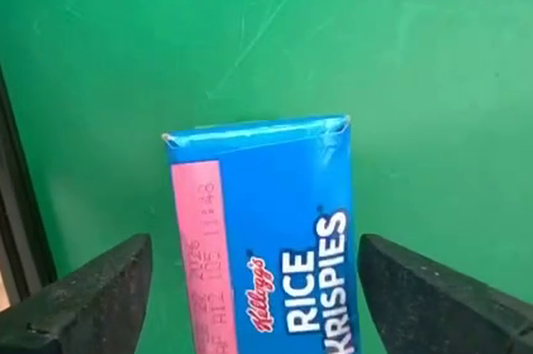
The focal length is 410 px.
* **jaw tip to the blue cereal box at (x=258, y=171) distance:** 3 cm
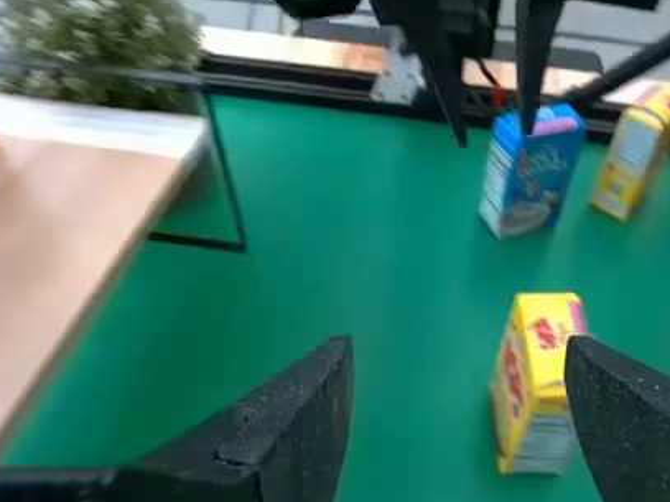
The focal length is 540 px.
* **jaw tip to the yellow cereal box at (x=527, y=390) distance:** 22 cm
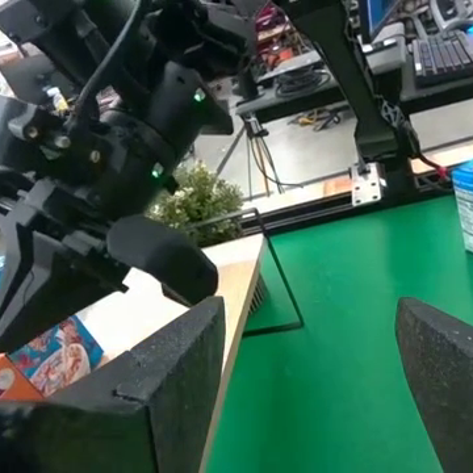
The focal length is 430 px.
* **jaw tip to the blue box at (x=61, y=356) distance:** 31 cm
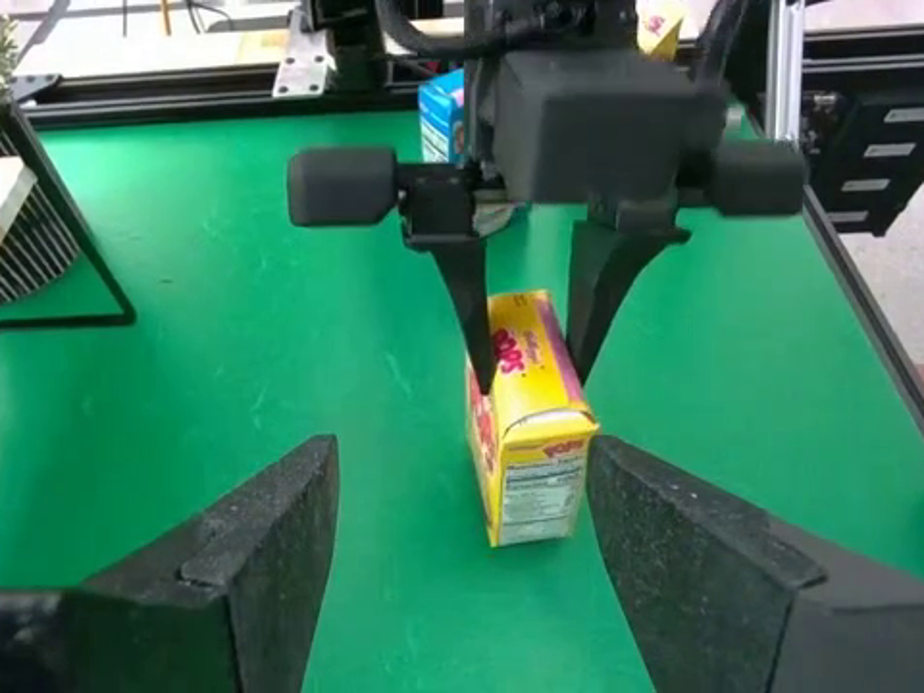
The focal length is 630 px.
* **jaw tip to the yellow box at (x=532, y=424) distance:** 14 cm
